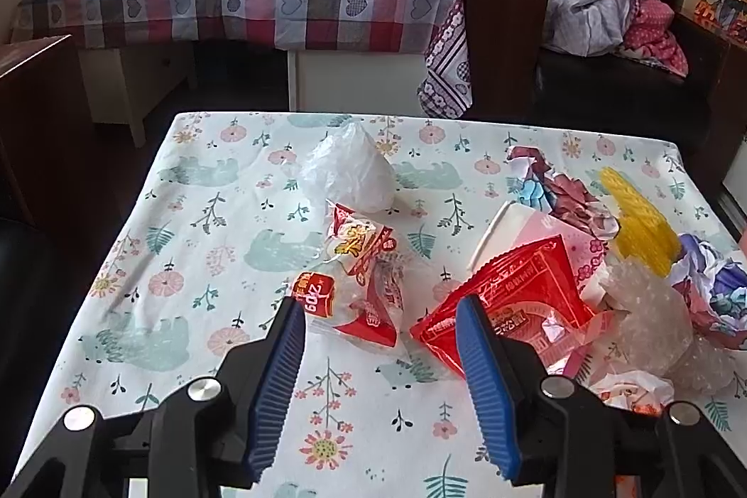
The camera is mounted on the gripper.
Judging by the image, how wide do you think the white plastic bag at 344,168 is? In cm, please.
5.7 centimetres.
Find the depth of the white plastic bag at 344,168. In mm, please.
285 millimetres.
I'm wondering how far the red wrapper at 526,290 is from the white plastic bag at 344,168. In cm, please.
13.8 centimetres.
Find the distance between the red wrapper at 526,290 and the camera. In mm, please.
224 millimetres.
